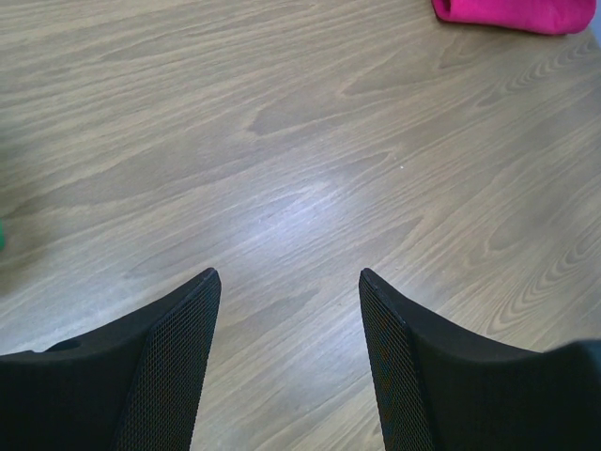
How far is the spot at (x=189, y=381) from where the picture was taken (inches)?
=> The depth is 4.3 inches.
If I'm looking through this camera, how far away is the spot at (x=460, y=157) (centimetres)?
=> The camera is 39.9 centimetres from the spot at (x=460, y=157).
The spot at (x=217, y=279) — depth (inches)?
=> About 5.6 inches.
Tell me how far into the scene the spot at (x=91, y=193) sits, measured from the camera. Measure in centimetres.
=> Maybe 27.0 centimetres.
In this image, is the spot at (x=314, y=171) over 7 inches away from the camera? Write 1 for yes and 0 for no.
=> 1
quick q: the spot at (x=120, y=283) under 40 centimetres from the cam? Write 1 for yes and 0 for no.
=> 1
